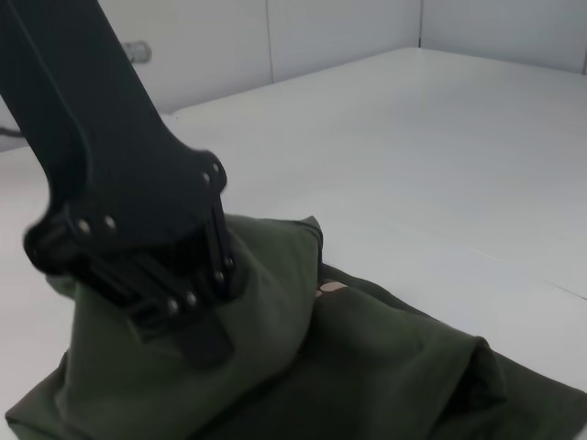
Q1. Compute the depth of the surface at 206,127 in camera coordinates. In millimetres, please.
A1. 853 millimetres

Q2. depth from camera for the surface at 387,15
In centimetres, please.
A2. 116.7 centimetres

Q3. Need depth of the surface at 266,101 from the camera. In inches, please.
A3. 37.7 inches

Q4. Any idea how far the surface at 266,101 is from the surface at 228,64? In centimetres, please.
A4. 10.5 centimetres

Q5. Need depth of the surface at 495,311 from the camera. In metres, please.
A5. 0.425 metres

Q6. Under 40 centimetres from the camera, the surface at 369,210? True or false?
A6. false

